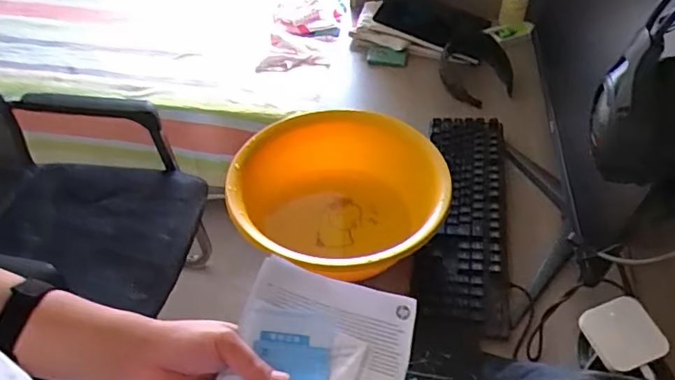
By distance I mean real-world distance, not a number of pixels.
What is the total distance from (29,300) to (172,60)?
143.5cm

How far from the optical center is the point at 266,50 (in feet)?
5.688

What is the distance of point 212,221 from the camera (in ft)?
5.502

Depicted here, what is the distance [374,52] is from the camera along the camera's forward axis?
1217mm

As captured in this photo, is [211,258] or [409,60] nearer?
[409,60]

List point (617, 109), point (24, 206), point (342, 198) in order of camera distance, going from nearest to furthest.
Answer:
1. point (617, 109)
2. point (342, 198)
3. point (24, 206)

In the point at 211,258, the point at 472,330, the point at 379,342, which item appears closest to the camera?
the point at 379,342

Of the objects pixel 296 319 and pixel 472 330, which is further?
pixel 472 330

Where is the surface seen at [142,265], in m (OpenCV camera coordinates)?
(-0.471, 0.182, 1.340)

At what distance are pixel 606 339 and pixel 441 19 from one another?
718 mm

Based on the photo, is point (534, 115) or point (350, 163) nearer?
point (350, 163)

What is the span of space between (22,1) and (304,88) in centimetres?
121.2

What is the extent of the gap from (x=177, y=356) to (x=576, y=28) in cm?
99.2

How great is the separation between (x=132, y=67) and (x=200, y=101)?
294 millimetres

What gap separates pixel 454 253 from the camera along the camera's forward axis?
80.4cm

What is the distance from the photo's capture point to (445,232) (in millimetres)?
836

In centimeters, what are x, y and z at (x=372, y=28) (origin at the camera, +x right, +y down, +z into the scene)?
(7.4, -34.8, 119.2)

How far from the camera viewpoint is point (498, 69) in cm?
117.0

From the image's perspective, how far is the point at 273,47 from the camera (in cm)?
175.7

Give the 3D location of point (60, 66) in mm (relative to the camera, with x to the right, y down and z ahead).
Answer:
(-876, -390, 1752)

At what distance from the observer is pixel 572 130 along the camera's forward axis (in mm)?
1106

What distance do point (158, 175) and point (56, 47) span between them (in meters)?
0.709

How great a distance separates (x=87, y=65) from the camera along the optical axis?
175.6cm
